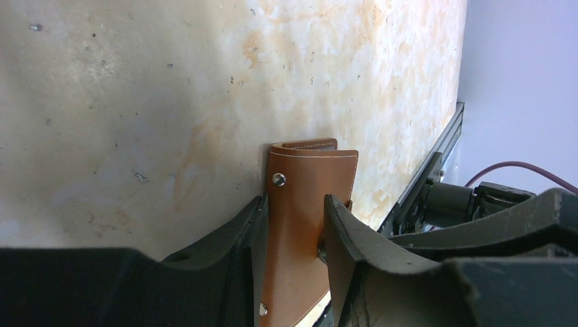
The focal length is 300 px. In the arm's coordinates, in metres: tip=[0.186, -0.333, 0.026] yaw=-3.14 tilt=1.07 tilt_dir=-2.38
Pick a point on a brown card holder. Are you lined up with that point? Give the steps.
Brown card holder: pixel (311, 168)
Spot straight below the gripper: (287, 200)
Offset right in the image ≈ 0.015 m
Offset up in the image ≈ 0.015 m
Image right, in the arm's axes = (cos(yaw), sin(yaw)) = (cos(-3.14), sin(-3.14)) = (-1.000, -0.002)
Image up, in the arm's axes = (-sin(yaw), cos(yaw)) = (0.002, -1.000)
Move = offset right * image right + offset up * image up = 0.015 * (-1.000, -0.002) + 0.015 * (0.002, -1.000) = (-0.015, -0.015) m
New position = tip + move = (0.186, -0.333) + (-0.015, -0.015) = (0.171, -0.348) m
Length of the move = sqrt((-0.015)^2 + (-0.015)^2) = 0.021 m
Lined up (within 0.02 m)? 0.021 >= 0.02, so no
